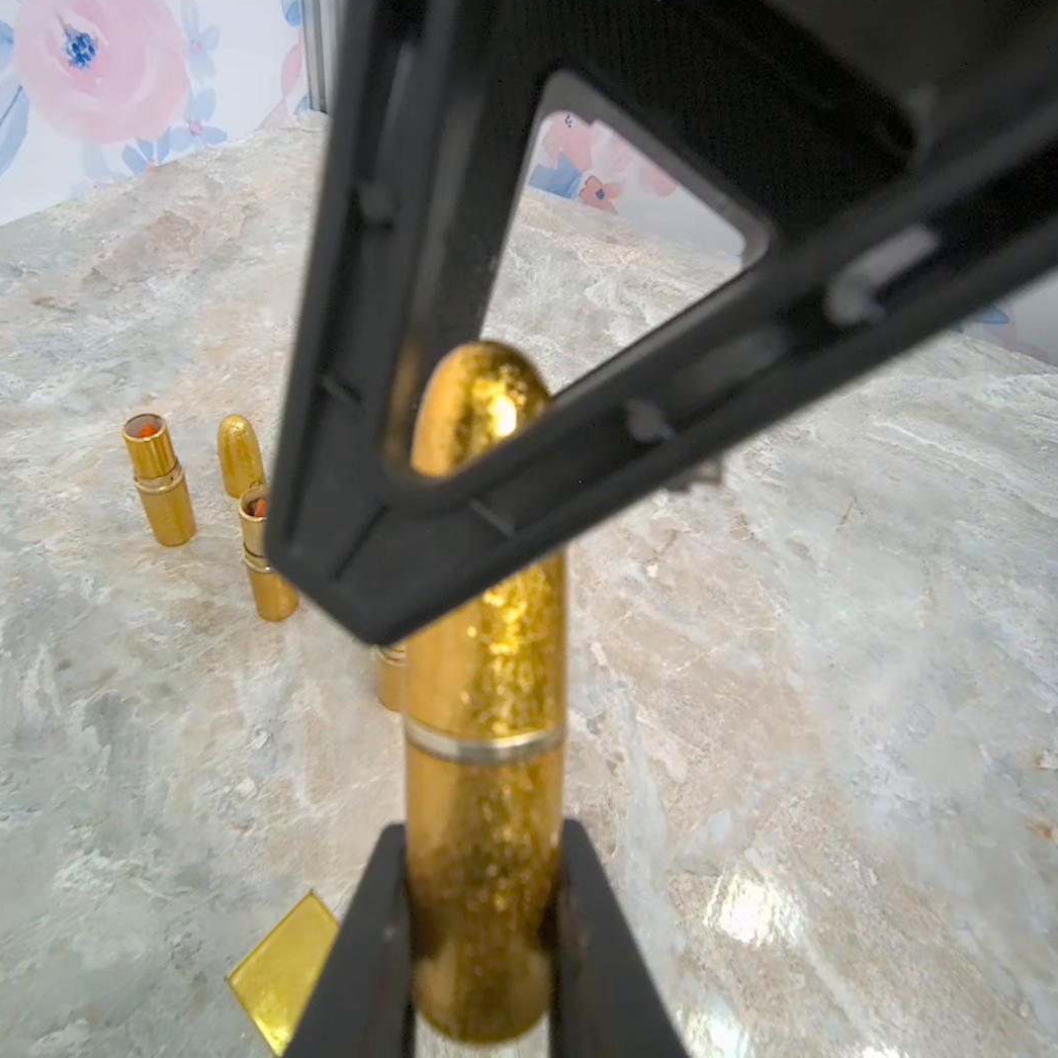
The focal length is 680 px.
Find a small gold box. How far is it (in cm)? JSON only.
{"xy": [278, 971], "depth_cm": 14.3}
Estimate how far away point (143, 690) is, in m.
0.263
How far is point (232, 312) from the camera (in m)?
0.439
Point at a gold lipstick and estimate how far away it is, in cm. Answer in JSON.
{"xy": [150, 448], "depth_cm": 27.8}
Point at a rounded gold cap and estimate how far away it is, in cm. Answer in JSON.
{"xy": [238, 444], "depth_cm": 31.9}
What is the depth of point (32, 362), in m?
0.389
